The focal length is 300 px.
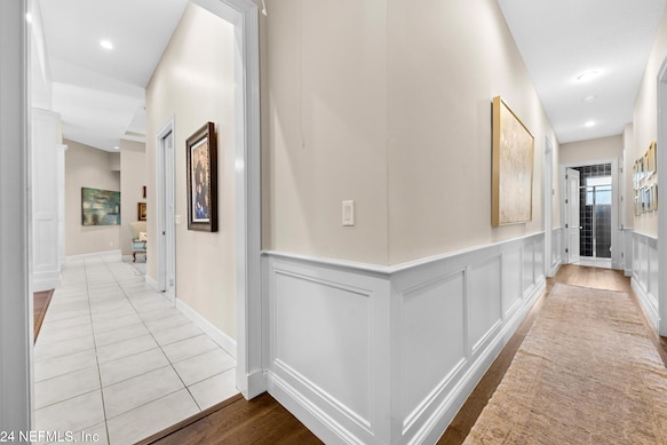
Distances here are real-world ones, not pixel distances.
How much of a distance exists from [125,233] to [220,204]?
6788 millimetres

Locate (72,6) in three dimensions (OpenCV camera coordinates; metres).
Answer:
(-2.65, -2.20, 3.05)

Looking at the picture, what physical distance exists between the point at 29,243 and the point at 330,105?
1.32 m

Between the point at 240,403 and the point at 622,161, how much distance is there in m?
7.75

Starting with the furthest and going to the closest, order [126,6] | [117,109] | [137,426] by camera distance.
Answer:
[117,109]
[126,6]
[137,426]

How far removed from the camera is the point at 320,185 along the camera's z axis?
5.04 ft

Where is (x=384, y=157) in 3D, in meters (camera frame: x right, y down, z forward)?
(0.22, -0.27, 1.24)

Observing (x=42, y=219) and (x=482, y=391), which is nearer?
(x=482, y=391)

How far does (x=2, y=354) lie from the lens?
1074 millimetres

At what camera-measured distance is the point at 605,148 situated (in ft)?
20.6

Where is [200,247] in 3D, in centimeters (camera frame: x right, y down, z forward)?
(-131, 24, 301)

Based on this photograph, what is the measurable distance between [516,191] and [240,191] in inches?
97.9

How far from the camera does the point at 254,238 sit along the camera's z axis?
1.86 metres

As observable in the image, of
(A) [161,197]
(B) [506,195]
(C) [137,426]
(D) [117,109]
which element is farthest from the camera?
(D) [117,109]

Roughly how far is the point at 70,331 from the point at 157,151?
2.38 meters

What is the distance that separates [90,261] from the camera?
767cm

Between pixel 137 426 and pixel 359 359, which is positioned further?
pixel 137 426

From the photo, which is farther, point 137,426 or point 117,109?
point 117,109

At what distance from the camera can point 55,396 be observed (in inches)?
76.2

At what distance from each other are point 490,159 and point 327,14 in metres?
1.58

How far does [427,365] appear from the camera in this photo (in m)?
1.47

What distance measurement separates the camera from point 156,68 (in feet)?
14.0

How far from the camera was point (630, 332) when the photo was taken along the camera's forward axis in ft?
9.23
